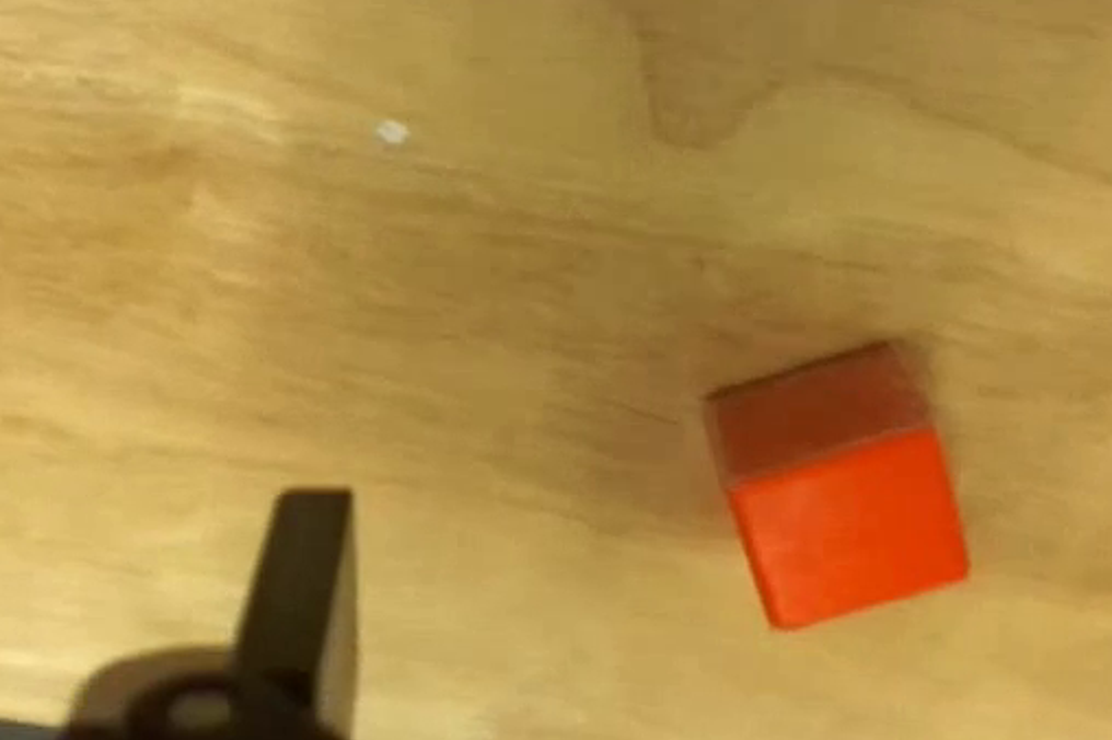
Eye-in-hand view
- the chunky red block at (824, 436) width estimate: 0.04 m.
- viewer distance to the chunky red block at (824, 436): 0.28 m.
